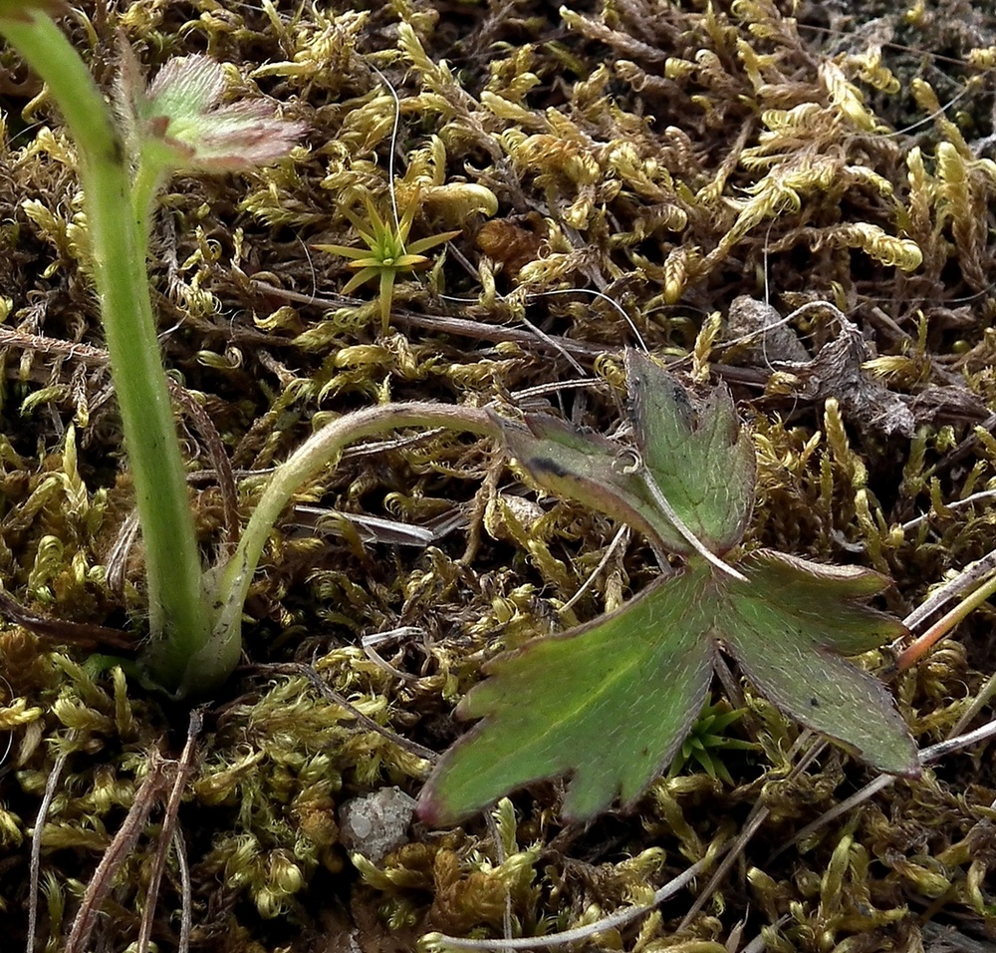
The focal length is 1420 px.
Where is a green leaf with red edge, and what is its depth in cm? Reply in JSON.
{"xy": [666, 627], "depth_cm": 9.0}
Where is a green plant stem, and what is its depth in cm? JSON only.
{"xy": [310, 468], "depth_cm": 9.3}
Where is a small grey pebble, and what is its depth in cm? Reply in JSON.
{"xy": [375, 822], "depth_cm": 10.0}
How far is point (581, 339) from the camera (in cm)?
12.4
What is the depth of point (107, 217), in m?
0.08
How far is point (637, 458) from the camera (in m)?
0.09
